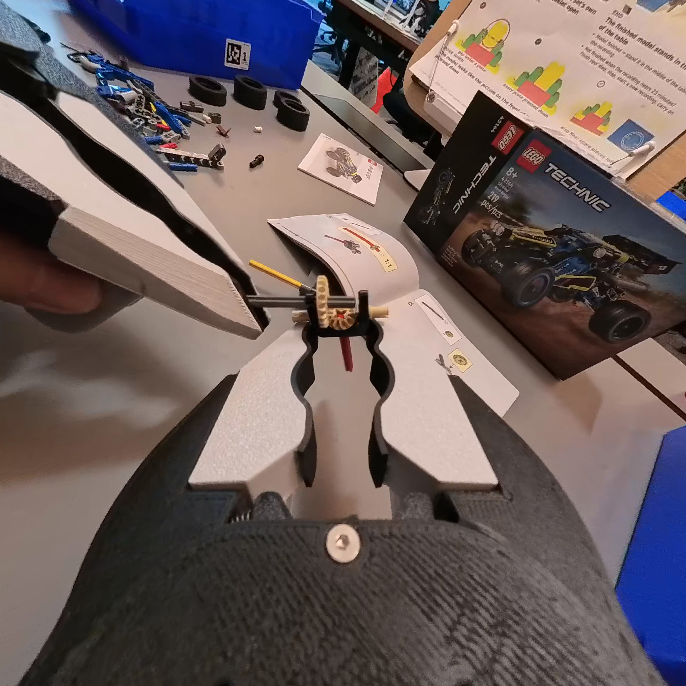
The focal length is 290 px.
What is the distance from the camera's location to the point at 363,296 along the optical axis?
11.4cm

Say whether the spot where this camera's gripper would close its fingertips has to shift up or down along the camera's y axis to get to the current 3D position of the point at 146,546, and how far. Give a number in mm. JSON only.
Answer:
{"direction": "down", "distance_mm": 51}

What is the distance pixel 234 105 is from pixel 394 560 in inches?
20.28

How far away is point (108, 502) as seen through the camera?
120mm

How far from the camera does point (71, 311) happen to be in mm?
91

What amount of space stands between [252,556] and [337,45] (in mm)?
5290

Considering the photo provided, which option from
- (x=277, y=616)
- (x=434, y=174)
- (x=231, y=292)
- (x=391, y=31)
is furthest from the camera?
(x=391, y=31)

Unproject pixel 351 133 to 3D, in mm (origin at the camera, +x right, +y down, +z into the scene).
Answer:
(15, -369, 506)

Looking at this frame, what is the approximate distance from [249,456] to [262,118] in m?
0.478

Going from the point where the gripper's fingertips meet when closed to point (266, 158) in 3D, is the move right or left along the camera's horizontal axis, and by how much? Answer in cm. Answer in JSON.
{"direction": "left", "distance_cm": 9.0}

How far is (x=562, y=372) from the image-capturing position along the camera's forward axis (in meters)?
0.290

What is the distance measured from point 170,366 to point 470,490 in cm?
16.0

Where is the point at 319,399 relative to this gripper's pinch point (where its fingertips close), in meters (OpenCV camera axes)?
(-0.015, 0.051, 0.032)

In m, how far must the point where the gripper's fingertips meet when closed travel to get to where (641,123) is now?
0.395

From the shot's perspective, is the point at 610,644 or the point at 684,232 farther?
the point at 684,232

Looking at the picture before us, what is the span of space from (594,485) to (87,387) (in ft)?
1.153

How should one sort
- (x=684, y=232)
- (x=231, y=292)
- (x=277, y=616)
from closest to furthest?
1. (x=277, y=616)
2. (x=231, y=292)
3. (x=684, y=232)

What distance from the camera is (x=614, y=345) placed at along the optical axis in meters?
0.253

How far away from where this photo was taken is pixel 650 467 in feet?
0.894

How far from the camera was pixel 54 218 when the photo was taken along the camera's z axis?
71 mm

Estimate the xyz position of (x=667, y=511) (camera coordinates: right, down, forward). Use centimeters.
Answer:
(24.1, 12.5, 21.4)

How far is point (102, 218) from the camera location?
0.076 m

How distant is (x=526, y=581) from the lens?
4.5 centimetres

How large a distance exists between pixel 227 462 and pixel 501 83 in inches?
19.02

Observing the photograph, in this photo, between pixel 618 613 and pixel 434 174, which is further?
pixel 434 174

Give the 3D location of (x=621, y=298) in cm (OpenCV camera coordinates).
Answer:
(23.2, -3.7, 24.0)

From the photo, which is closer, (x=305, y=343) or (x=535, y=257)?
(x=305, y=343)
